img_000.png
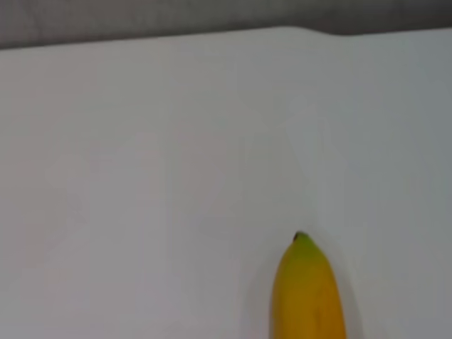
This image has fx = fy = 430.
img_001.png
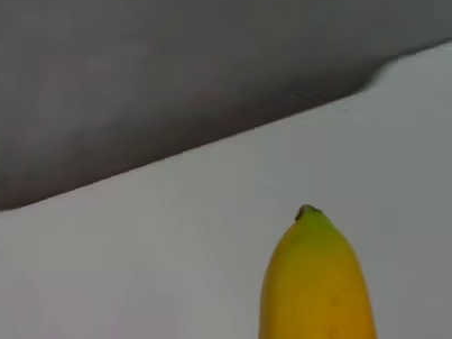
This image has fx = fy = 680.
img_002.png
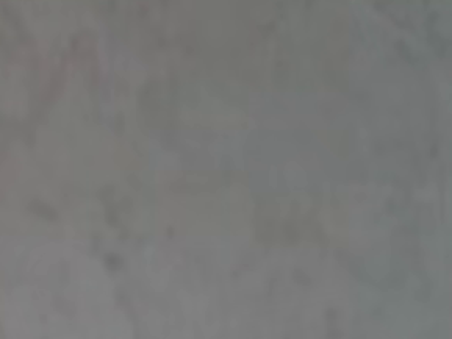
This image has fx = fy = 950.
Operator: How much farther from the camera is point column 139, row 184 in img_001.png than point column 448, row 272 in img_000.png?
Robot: 0.249 metres.
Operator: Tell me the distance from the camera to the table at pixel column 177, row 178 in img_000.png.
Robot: 0.314 metres.
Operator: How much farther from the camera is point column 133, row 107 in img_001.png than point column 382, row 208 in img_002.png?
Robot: 0.077 metres.
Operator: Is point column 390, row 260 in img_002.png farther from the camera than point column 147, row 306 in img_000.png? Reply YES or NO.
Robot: YES.
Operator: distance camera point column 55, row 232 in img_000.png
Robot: 0.290 metres.
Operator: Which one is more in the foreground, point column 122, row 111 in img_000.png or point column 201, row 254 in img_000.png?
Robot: Point column 201, row 254 in img_000.png.
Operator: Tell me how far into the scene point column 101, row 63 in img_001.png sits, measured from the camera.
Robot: 0.485 metres.
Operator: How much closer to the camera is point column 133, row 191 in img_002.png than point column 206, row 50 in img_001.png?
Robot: 0.072 metres.
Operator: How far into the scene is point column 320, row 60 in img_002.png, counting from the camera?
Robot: 0.436 metres.
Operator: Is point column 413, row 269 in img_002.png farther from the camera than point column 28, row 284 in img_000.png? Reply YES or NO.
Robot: YES.
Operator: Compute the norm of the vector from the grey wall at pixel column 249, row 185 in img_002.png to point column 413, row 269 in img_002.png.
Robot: 0.088 metres.
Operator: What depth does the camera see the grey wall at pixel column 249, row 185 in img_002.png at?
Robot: 0.447 metres.
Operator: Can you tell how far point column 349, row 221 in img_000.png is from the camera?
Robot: 0.286 metres.
